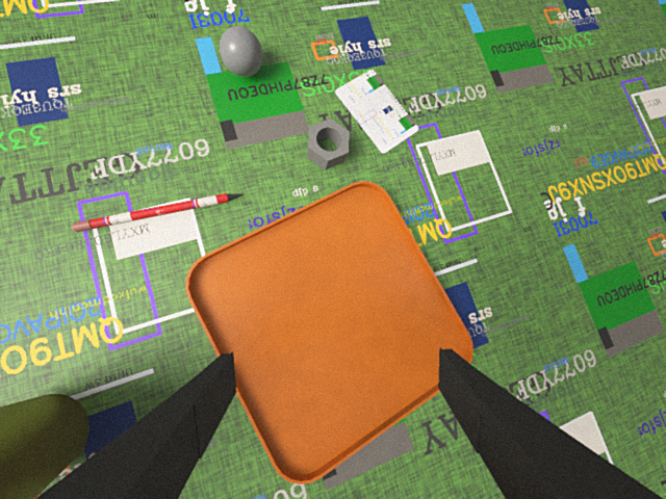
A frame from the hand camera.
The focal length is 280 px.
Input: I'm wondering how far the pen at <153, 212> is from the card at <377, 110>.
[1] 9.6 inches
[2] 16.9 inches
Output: [1] 9.6 inches
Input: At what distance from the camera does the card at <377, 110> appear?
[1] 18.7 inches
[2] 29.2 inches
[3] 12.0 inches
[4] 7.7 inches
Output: [3] 12.0 inches
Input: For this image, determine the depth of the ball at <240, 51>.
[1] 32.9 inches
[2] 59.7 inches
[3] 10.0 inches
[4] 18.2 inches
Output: [3] 10.0 inches
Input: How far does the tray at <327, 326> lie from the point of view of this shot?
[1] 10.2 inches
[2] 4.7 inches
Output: [1] 10.2 inches
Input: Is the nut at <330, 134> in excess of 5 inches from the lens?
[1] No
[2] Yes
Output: [2] Yes
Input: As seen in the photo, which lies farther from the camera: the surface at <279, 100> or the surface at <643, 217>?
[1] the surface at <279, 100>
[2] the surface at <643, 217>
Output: [2] the surface at <643, 217>
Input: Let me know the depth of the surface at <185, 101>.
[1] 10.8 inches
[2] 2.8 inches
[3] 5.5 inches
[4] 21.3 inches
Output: [1] 10.8 inches
